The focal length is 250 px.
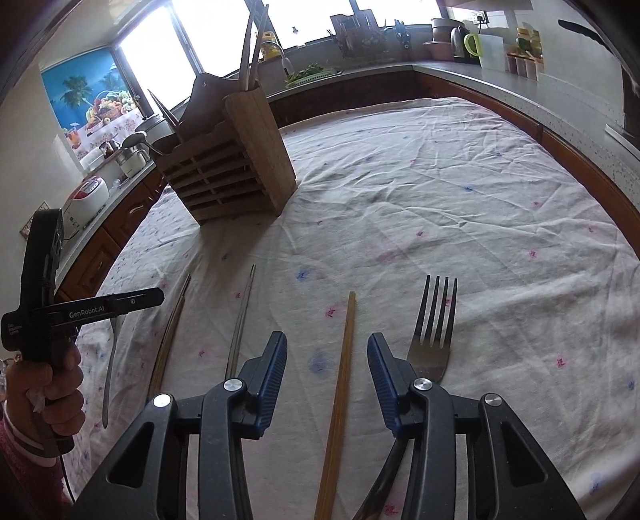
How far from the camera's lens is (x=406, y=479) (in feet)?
0.27

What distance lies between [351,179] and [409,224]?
10.4cm

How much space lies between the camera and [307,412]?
121 mm

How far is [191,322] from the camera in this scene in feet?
0.63

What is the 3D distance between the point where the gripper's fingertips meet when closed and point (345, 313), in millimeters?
31

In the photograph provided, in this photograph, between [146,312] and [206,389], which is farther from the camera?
[146,312]

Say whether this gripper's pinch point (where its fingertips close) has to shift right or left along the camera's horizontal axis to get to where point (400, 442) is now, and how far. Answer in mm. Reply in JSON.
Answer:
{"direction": "right", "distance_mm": 35}

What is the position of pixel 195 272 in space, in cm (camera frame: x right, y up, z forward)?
(-13.9, 0.2, 23.8)

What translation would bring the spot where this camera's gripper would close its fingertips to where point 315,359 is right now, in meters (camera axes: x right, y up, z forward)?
(-0.007, -0.014, 0.012)

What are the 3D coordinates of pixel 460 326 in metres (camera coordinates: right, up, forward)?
(0.077, -0.030, 0.124)

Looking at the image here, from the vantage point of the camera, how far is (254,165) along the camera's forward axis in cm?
21.2

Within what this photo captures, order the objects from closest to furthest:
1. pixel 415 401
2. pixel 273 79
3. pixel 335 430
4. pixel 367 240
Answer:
pixel 415 401 → pixel 335 430 → pixel 367 240 → pixel 273 79

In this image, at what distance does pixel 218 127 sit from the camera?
0.18m

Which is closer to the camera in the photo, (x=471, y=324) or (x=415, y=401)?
(x=415, y=401)

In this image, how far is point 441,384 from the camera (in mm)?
109

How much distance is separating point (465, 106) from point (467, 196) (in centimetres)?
32.3

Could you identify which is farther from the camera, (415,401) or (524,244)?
(524,244)

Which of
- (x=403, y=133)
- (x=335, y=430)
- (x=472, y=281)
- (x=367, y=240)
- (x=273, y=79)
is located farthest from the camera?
(x=273, y=79)

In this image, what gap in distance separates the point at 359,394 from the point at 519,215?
189 millimetres

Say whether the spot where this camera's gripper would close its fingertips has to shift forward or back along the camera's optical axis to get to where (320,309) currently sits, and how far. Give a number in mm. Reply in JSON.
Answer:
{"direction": "forward", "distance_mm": 35}

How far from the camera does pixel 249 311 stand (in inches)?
7.12

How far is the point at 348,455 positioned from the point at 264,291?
13.2 cm

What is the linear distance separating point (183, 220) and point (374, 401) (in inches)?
14.95

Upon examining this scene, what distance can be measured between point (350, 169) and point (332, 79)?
1.00 m

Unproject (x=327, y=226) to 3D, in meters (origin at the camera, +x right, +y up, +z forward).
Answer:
(0.002, 0.043, 0.217)

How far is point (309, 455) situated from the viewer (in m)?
0.10

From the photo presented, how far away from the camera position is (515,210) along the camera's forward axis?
0.527ft
